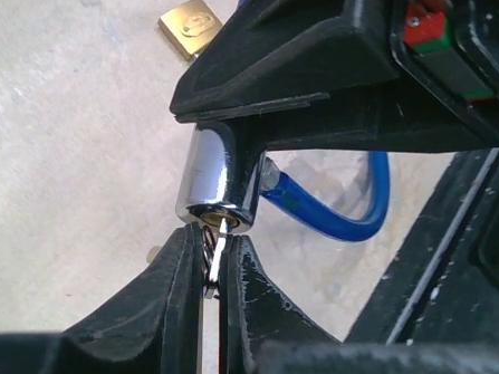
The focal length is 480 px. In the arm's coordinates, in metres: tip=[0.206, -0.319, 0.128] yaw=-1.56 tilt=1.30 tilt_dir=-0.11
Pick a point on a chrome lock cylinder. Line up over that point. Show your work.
Chrome lock cylinder: at (213, 176)
Going straight down, the gripper lands at: (133, 298)
Gap right in the picture ≈ -0.007 m (as if seen from straight overhead; perspective puts the point's pixel right of the landing spot)
Gap up in the picture ≈ 0.016 m
Picture right, in the arm's axes = (cos(yaw), sin(yaw)) = (cos(-1.56), sin(-1.56)) = (0.011, -1.000)
Picture up, in the arm's axes = (-sin(yaw), cos(yaw)) = (1.000, 0.011)
Move = gap right · picture right + gap up · picture up = -0.007 · (0.011, -1.000) + 0.016 · (1.000, 0.011) = (0.016, 0.007) m
New position = tip + move = (0.206, -0.319) + (0.016, 0.007) = (0.222, -0.312) m
Length of the move = √(0.016² + 0.007²) = 0.017 m
Already lined up (within 0.02 m)? 0.017 < 0.02, so yes
